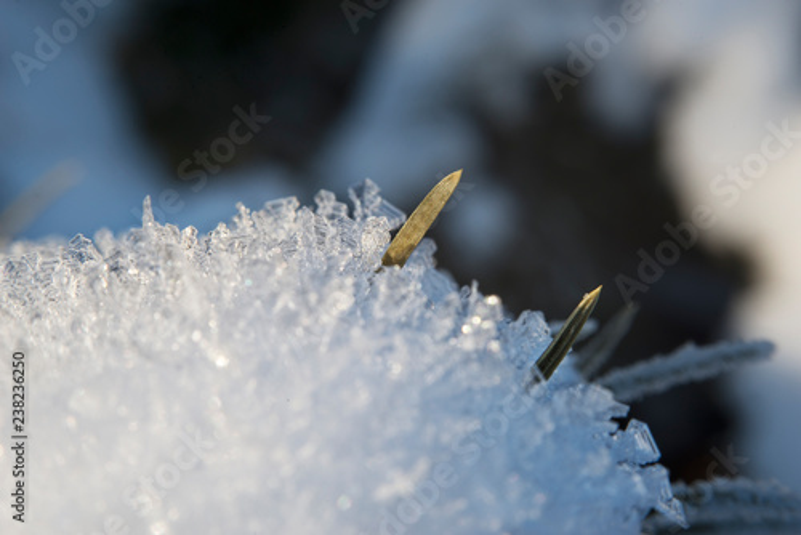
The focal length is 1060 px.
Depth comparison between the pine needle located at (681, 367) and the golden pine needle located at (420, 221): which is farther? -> the pine needle
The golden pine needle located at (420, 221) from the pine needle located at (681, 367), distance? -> 36 mm
